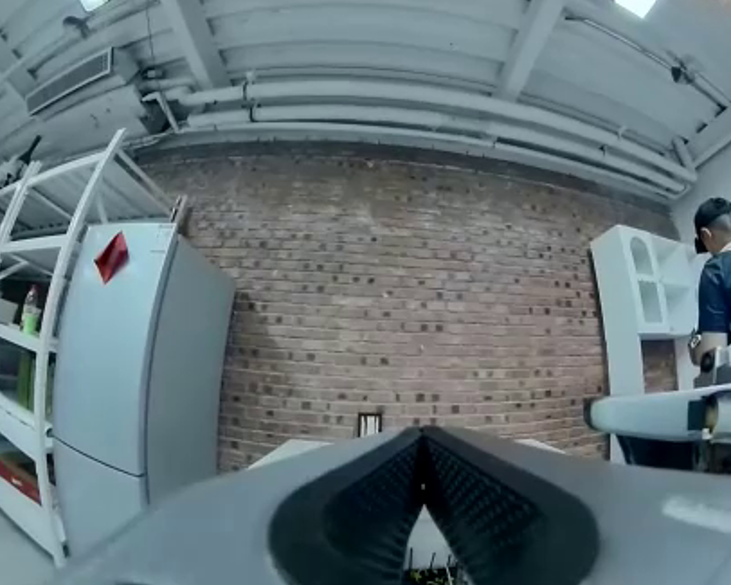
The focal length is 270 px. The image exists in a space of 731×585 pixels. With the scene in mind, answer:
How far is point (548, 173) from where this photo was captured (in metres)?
1.622

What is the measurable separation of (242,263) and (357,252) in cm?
65.1

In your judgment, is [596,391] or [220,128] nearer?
[596,391]

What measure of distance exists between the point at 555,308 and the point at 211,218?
214.8cm

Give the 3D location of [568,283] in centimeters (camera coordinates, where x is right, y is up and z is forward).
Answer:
(123.4, 6.3, 137.9)

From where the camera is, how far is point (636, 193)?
61.92 inches

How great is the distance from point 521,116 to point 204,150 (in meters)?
2.127

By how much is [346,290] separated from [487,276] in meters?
0.782

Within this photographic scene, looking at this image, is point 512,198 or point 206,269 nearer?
point 206,269

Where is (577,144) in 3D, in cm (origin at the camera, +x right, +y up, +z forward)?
(136.9, 102.0, 134.5)

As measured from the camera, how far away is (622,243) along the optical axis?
3.624ft

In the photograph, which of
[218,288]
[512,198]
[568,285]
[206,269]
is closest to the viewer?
[206,269]

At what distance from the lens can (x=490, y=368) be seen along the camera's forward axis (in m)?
1.275

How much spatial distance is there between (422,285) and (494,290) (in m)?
0.412

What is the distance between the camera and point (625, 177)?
1428mm

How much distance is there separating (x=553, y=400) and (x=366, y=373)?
103.9 cm

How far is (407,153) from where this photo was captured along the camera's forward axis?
167.7 cm

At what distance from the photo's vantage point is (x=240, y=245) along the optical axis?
1.530m

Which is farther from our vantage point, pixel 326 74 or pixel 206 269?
pixel 326 74

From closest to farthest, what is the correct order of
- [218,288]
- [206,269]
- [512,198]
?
1. [206,269]
2. [218,288]
3. [512,198]

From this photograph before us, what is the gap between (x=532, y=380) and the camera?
1.240 m

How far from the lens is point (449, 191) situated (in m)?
1.581

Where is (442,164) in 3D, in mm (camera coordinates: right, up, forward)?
(483, 853, 1646)
